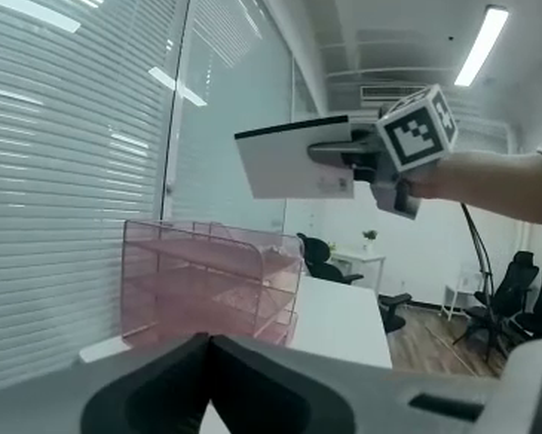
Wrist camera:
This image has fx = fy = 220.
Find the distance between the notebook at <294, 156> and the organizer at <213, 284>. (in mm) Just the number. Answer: 230
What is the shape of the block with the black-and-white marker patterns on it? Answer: A cube
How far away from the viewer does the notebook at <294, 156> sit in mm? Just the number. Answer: 349
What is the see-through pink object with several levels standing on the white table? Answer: It is a tiered desk organizer tray.
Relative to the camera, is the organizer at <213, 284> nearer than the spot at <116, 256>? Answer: yes
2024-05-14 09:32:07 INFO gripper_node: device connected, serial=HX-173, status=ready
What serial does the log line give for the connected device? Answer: The serial given is HX-173.
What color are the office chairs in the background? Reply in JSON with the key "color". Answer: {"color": "black"}
